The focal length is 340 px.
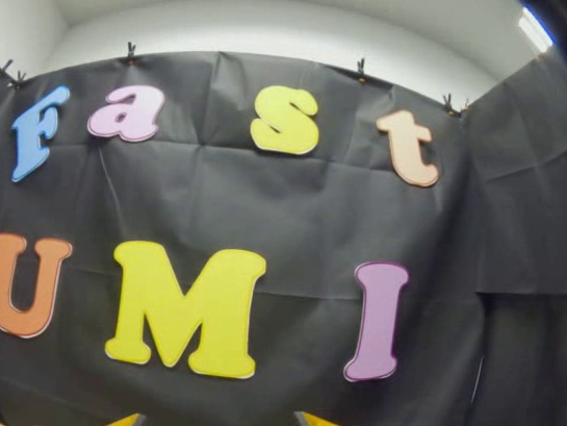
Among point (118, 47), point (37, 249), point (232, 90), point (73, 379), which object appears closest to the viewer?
point (73, 379)

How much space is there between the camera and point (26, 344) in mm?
639

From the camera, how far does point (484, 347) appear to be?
820 mm

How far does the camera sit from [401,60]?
1.45m

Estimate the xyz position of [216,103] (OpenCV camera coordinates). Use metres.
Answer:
(-0.196, -0.408, 0.989)

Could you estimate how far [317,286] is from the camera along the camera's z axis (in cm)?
75.7

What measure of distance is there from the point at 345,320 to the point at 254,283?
24.0 cm

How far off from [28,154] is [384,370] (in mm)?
1403

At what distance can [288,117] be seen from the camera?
987 millimetres

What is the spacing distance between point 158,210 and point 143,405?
22.29 inches

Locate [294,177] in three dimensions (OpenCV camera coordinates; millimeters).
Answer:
(33, -111, 898)

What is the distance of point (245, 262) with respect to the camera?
762 millimetres

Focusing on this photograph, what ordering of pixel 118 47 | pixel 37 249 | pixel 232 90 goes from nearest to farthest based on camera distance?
pixel 37 249, pixel 232 90, pixel 118 47

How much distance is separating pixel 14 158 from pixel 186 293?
94.7 cm

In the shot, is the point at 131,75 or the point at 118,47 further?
the point at 118,47

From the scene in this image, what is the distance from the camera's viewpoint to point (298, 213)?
0.85 meters

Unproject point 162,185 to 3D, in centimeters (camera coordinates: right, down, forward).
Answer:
(-32.2, -9.1, 84.4)

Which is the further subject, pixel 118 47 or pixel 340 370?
pixel 118 47

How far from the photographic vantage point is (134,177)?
850mm

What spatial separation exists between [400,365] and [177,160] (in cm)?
87.0

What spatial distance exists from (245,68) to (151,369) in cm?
112.0

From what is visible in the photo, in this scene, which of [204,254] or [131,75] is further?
[131,75]

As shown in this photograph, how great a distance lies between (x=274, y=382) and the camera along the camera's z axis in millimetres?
641
